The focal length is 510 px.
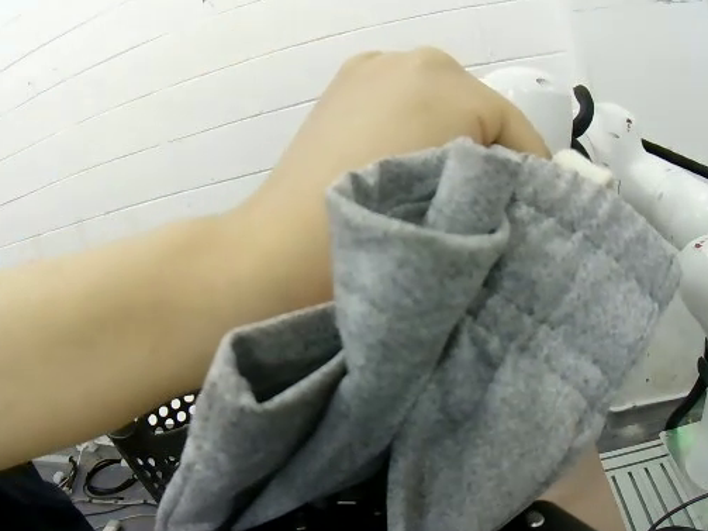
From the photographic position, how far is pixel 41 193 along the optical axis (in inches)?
68.32

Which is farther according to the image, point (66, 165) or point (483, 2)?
point (66, 165)

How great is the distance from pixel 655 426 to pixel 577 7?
150.1cm

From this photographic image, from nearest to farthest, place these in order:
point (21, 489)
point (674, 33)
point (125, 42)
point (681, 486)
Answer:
point (21, 489) → point (681, 486) → point (674, 33) → point (125, 42)

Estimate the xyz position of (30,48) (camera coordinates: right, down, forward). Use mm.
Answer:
(-1232, -854, 1554)

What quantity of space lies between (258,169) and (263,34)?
450mm

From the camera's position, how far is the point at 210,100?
1586mm

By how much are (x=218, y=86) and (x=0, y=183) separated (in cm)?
105.9

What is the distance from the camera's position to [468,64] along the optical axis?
1.484 metres

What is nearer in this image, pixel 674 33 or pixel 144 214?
pixel 674 33

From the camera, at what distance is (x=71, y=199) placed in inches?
68.16

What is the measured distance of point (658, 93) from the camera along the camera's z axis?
4.588 feet

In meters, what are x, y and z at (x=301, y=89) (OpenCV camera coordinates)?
(-0.162, -0.563, 1.555)

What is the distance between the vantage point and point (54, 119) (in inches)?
64.54

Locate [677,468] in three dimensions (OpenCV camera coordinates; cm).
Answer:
(50.8, 30.7, 63.3)

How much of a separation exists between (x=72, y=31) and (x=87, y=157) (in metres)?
0.486

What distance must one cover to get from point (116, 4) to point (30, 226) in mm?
949

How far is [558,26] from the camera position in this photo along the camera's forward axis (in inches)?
55.55

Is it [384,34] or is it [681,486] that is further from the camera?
[384,34]

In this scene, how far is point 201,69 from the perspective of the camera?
1.556 meters

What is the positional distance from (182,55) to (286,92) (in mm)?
388

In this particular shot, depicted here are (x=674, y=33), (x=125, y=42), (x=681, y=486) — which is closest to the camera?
(x=681, y=486)

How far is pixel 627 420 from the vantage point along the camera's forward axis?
5.621 ft
